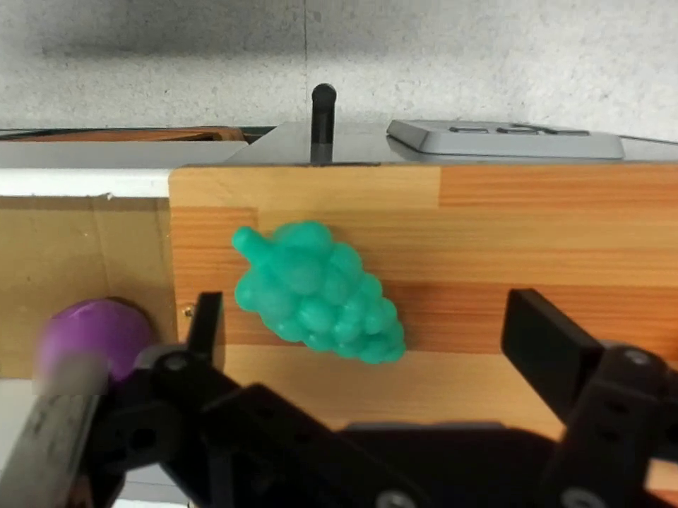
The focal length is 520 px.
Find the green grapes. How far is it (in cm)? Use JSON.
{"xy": [326, 296], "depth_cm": 18.0}
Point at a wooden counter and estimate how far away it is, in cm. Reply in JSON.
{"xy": [528, 233], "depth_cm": 20.2}
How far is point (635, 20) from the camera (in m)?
0.685
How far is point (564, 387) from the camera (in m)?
0.130
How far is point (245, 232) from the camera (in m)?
0.186
